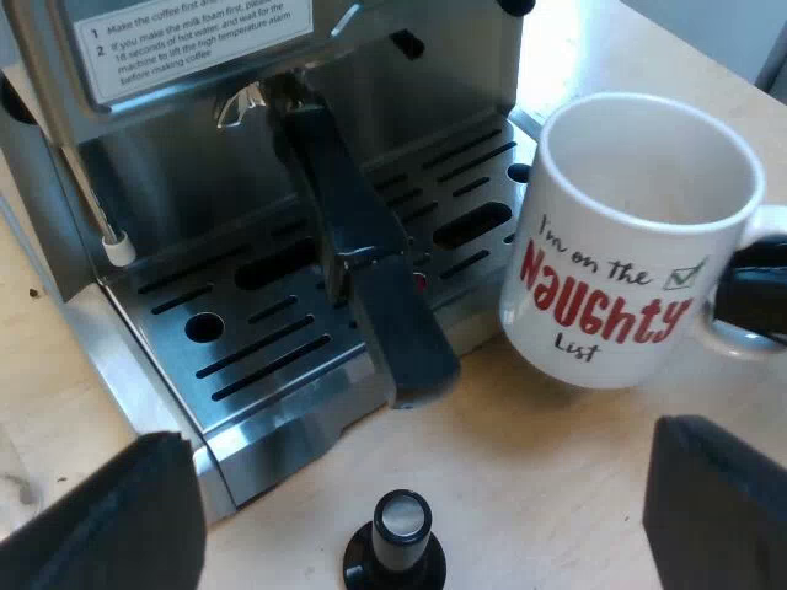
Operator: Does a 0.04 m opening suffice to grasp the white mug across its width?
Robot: no
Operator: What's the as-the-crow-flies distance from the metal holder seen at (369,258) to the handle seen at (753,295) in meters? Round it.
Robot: around 0.16 m
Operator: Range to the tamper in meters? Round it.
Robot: around 0.30 m
